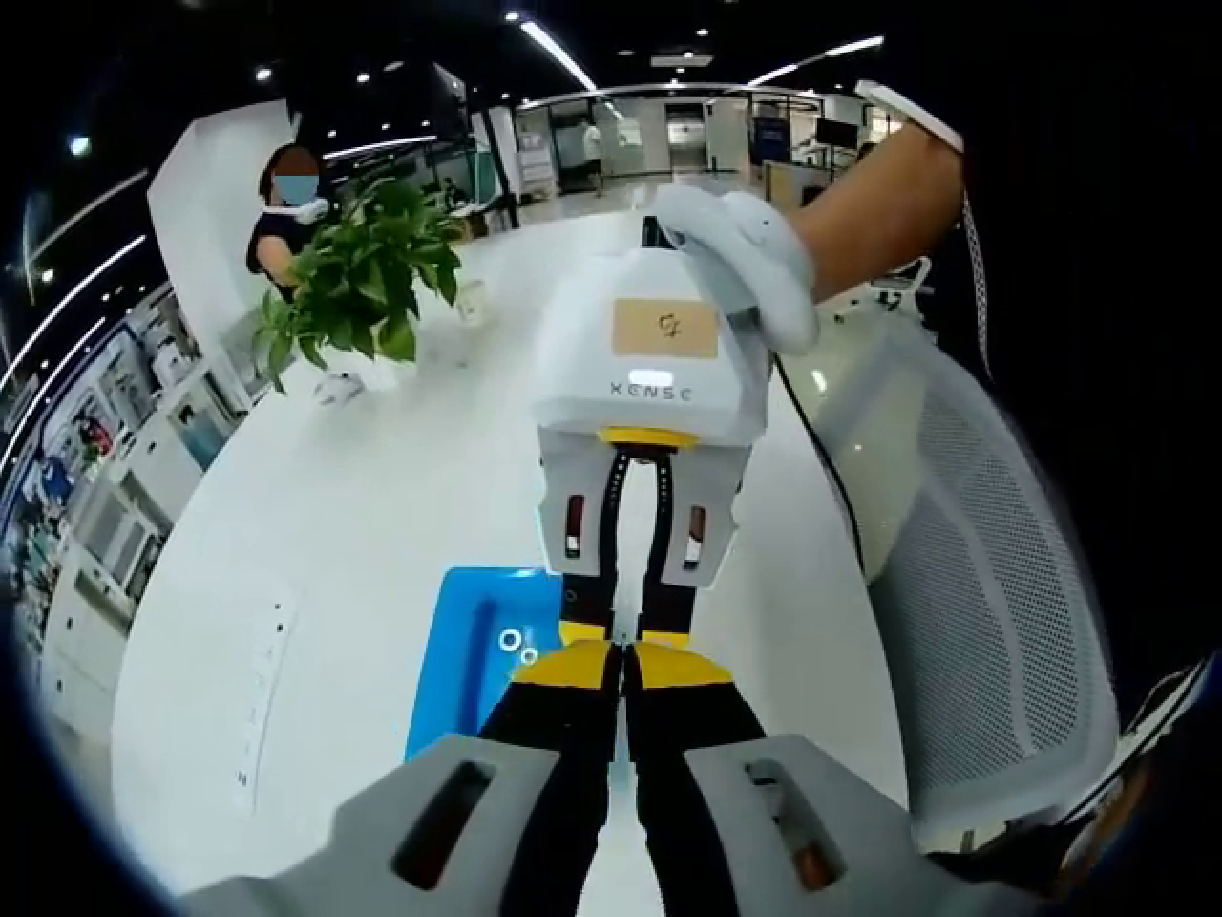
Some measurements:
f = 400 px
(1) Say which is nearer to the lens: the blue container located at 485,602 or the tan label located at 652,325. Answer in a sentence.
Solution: Between the blue container located at 485,602 and the tan label located at 652,325, the one more in the foreground is the tan label.
